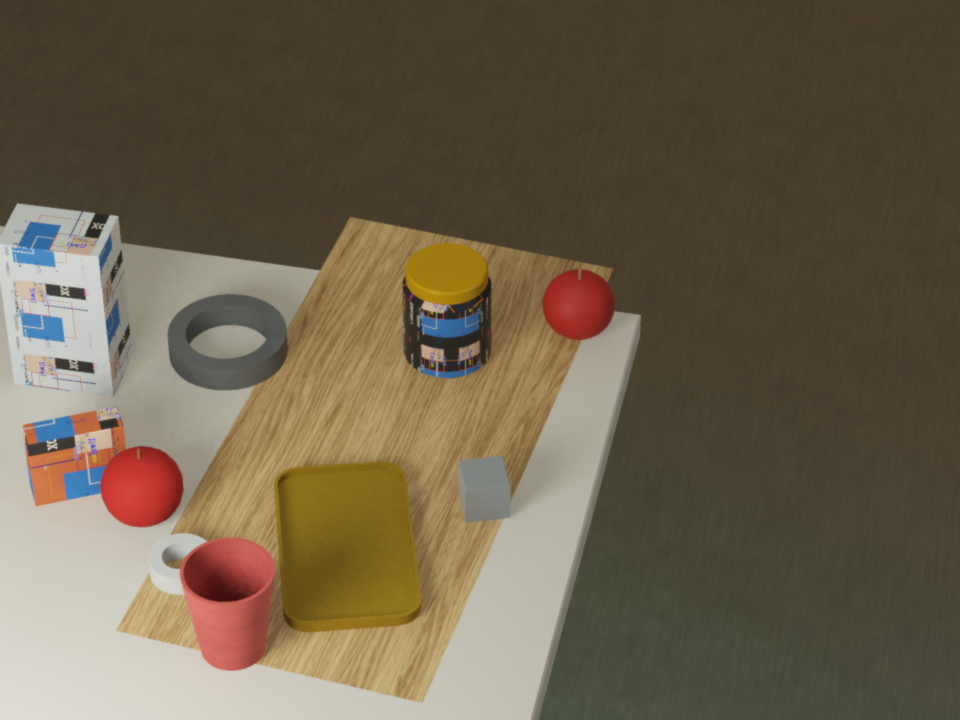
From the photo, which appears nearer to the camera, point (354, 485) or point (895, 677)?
point (354, 485)

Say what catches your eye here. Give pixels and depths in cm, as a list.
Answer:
- cube (484, 489): 237.6 cm
- jar (447, 311): 248.4 cm

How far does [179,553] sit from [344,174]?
1.64m

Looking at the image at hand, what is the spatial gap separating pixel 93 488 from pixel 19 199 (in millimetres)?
1549

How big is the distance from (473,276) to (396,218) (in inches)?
54.60

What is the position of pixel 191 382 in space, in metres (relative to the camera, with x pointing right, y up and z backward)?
(-0.263, -0.020, -2.535)

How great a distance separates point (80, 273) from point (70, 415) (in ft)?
0.42

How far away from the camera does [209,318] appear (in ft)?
8.49

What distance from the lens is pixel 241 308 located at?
258.4cm

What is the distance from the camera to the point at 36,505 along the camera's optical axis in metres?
2.41

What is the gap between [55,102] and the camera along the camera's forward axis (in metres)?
4.08

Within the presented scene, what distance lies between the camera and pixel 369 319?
260.6 cm

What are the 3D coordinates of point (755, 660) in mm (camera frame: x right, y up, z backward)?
(320, -349, -3236)

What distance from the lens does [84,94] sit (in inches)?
161.09

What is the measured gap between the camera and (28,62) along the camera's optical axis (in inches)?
163.53

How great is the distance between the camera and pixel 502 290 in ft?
8.66

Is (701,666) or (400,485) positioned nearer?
(400,485)

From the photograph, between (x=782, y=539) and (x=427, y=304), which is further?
(x=782, y=539)
